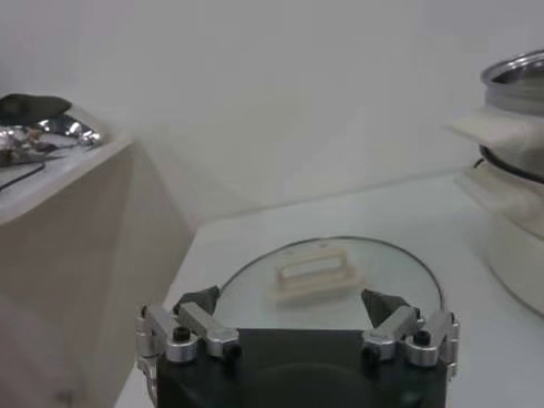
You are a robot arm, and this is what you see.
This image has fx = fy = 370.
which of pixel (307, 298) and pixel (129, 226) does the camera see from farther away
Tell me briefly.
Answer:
Pixel (129, 226) is deeper.
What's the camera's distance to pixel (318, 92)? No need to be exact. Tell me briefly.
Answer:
Estimated at 64 cm.
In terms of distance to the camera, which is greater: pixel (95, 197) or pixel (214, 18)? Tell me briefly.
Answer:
The more distant is pixel (95, 197).
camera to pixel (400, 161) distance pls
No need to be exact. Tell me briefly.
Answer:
It's roughly 68 cm from the lens.
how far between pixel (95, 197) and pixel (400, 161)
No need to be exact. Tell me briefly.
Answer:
It's about 62 cm.
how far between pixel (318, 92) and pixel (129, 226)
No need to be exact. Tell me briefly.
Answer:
Somewhere around 48 cm.
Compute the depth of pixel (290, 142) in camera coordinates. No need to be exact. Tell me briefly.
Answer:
68 cm from the camera.
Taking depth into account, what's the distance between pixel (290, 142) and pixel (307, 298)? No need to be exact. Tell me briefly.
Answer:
About 32 cm.
